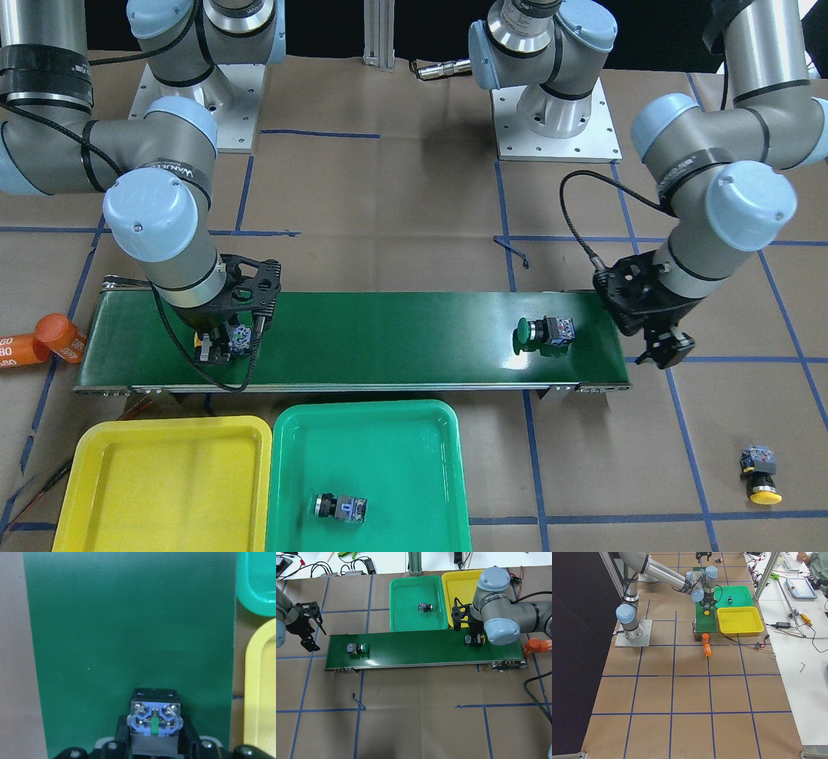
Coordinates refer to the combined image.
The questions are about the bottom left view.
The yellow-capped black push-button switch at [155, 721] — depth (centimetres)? Roughly 13 centimeters.
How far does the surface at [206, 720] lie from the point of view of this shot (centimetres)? Looks like 16 centimeters.
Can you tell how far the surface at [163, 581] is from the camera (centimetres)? Roughly 14 centimeters.
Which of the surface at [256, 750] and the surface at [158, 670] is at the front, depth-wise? I'd say the surface at [256, 750].
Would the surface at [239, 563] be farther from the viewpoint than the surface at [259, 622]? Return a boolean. False
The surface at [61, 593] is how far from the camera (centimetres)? I'd say 14 centimeters.
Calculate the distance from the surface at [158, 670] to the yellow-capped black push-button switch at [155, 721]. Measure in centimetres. Close to 4 centimeters.
